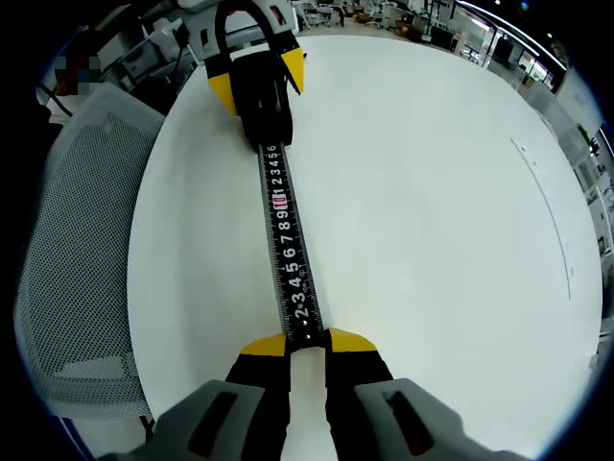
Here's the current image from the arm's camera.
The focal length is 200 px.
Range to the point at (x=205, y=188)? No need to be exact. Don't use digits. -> seventeen centimetres
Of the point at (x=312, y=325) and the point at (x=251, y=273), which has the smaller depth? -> the point at (x=312, y=325)
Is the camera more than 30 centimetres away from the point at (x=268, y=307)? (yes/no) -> no
